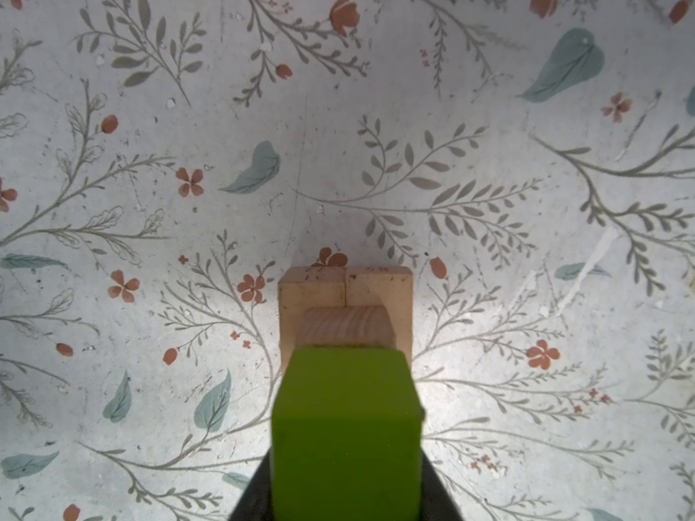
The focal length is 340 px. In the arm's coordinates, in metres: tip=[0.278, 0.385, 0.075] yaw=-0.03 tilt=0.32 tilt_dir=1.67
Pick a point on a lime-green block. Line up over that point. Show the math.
Lime-green block: pixel (345, 420)
Spot straight below the gripper: (343, 463)
Error right in the image ~ 0.002 m
Error up in the image ~ 0.028 m
Image right, in the arm's axes = (cos(yaw), sin(yaw)) = (cos(-0.03), sin(-0.03)) = (1.000, -0.030)
Image up, in the arm's axes = (-sin(yaw), cos(yaw)) = (0.030, 1.000)
Move = error right * image right + error up * image up = 0.002 * (1.000, -0.030) + 0.028 * (0.030, 1.000) = (0.003, 0.028) m
New position = tip + move = (0.278, 0.385) + (0.003, 0.028) = (0.281, 0.413) m
Distance to move = sqrt(0.003**2 + 0.028**2) = 0.028 m
Lined up before the move (within 0.02 m)? 0.028 >= 0.02, so no
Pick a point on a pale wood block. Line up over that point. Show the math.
Pale wood block: pixel (379, 285)
Spot straight below the gripper: (343, 463)
Error right in the image ~ 0.012 m
Error up in the image ~ 0.040 m
Image right, in the arm's axes = (cos(yaw), sin(yaw)) = (cos(-0.03), sin(-0.03)) = (1.000, -0.030)
Image up, in the arm's axes = (-sin(yaw), cos(yaw)) = (0.030, 1.000)
Move = error right * image right + error up * image up = 0.012 * (1.000, -0.030) + 0.040 * (0.030, 1.000) = (0.013, 0.040) m
New position = tip + move = (0.278, 0.385) + (0.013, 0.040) = (0.291, 0.425) m
Distance to move = sqrt(0.013**2 + 0.040**2) = 0.042 m
Lined up before the move (within 0.02 m)? 0.042 >= 0.02, so no
